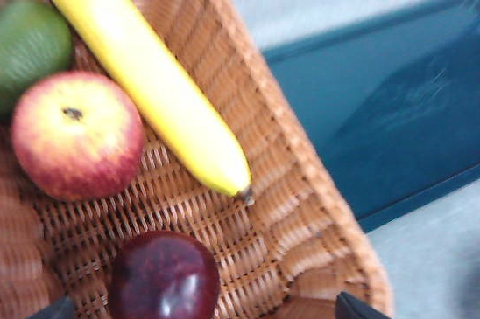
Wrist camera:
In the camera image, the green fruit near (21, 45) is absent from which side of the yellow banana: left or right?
right
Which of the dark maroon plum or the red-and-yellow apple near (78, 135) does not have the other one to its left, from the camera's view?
the red-and-yellow apple
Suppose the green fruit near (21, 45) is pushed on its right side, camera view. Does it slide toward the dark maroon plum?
no
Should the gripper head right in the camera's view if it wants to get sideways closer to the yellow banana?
no
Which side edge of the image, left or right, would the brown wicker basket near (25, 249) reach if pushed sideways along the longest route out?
right
